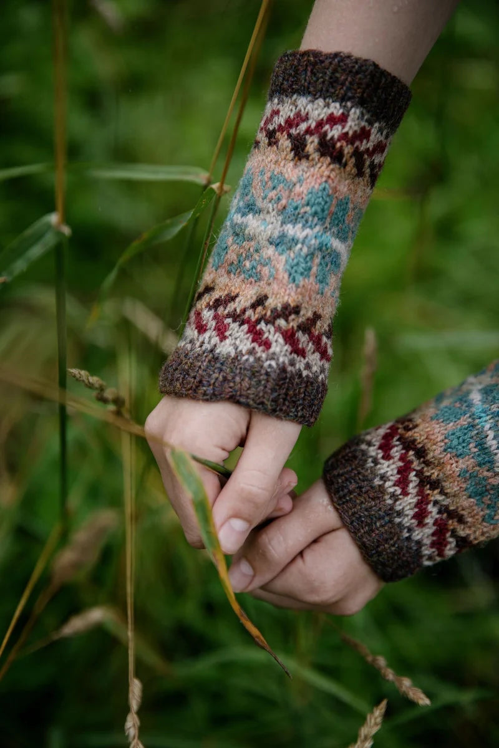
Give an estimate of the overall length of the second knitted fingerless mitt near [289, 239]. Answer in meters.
0.19 meters

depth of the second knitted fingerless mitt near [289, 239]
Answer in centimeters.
45 centimeters

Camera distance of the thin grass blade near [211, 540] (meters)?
0.41 meters

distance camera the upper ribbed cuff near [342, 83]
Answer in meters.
0.44 meters

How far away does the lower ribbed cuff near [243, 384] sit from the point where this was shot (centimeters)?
43 centimeters

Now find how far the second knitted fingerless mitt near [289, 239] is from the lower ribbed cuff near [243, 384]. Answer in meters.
0.08 meters

